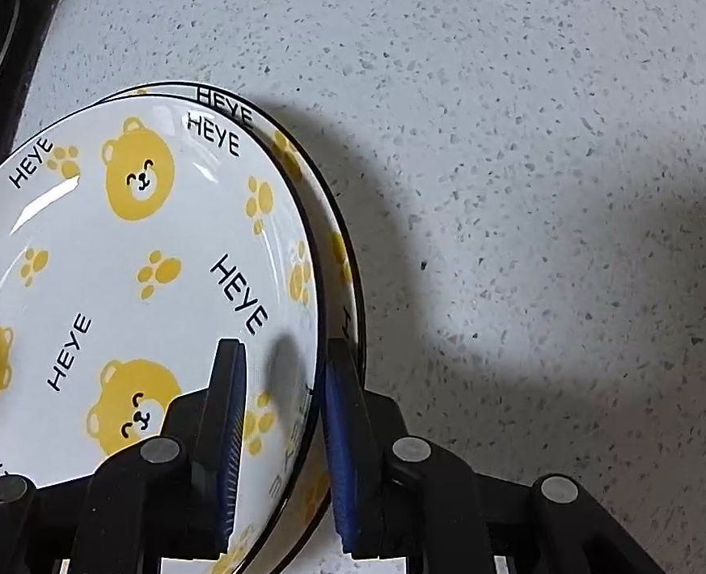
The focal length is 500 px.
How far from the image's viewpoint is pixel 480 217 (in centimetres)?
14.6

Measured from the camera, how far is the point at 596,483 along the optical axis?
0.123 meters

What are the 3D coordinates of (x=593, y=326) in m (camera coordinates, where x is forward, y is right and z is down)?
(0.132, 0.070, 0.013)

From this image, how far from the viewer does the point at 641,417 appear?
0.122m

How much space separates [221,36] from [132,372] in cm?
14.1

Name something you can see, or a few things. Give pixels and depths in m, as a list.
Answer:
- matching plate (340,266): 0.126 m

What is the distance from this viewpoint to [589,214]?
136 mm

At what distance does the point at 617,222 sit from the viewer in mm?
133

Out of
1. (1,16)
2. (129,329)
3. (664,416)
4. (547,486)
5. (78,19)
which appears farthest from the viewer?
(1,16)

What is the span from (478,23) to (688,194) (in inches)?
3.63

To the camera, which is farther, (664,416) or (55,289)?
(55,289)

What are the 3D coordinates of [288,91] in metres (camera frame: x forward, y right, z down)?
(0.172, -0.023, -0.071)

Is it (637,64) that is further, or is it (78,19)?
(78,19)

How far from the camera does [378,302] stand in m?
0.151

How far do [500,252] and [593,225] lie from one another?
0.030m

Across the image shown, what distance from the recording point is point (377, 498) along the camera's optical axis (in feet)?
0.244

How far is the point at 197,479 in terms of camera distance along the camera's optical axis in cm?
7.3

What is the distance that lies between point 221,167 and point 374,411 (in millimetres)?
95
